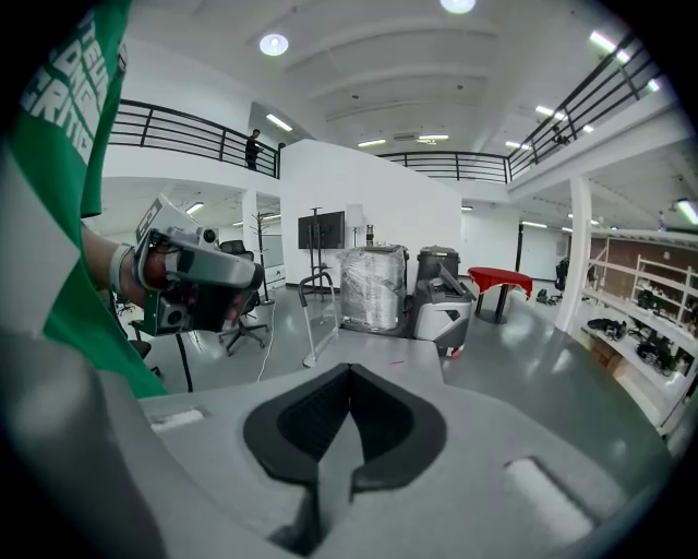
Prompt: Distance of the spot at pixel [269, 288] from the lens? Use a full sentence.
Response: From the viewpoint of this photo, the spot at pixel [269, 288] is 3.94m away.

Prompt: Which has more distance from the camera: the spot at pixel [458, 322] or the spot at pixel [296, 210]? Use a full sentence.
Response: Between the spot at pixel [296, 210] and the spot at pixel [458, 322], the more distant from the lens is the spot at pixel [296, 210].

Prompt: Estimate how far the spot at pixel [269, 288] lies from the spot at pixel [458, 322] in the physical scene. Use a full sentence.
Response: Taking depth into account, the spot at pixel [458, 322] and the spot at pixel [269, 288] are 4.00m apart.

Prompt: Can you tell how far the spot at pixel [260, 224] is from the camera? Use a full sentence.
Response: From where the picture was taken, the spot at pixel [260, 224] is about 2.70m away.

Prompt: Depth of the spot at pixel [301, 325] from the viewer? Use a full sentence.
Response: Relative to the camera, the spot at pixel [301, 325] sits at a depth of 2.21m.

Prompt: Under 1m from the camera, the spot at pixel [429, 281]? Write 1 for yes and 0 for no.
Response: 0

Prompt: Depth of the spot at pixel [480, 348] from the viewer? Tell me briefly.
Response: The depth of the spot at pixel [480, 348] is 1.51m.

